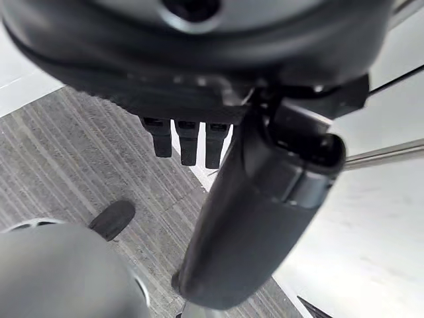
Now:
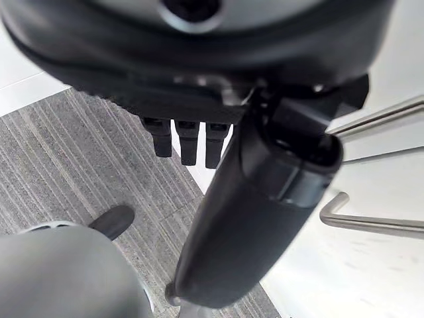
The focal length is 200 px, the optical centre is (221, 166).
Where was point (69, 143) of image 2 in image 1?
[63, 142]
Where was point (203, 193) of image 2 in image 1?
[201, 183]
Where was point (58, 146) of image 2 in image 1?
[53, 146]
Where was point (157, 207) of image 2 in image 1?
[156, 200]
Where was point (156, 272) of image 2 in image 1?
[161, 264]
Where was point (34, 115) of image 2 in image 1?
[26, 117]
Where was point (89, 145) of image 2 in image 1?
[84, 143]
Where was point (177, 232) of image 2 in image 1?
[178, 223]
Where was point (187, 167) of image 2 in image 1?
hidden
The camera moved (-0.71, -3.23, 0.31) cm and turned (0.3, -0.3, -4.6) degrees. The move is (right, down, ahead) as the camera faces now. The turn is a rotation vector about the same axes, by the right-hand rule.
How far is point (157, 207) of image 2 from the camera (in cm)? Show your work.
Same point in image 1: (156, 200)
Lens distortion: small
Without the rotation = (156, 200) rotated by (-0.3, 0.3, 4.6) degrees = (155, 196)
Parallax in y = 196 - 207 = -11 px
Pixels from centre = 196 - 166 = 30 px
Depth = (focal length * move down - pixels from centre * move ahead) / parallax = (200 * (-3.23) - 30 * 0.31) / (-11) = (-646 - 9.3) / (-11) = -655.3 / (-11) = 59.6 cm
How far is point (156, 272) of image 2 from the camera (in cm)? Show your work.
Same point in image 1: (161, 264)
Lens distortion: small
Without the rotation = (161, 264) rotated by (-0.3, 0.3, 4.6) degrees = (154, 260)
Parallax in y = 260 - 272 = -12 px
Pixels from centre = 260 - 166 = 94 px
Depth = (focal length * move down - pixels from centre * move ahead) / parallax = (200 * (-3.23) - 94 * 0.31) / (-12) = (-646 - 29.14) / (-12) = -675.14 / (-12) = 56.3 cm
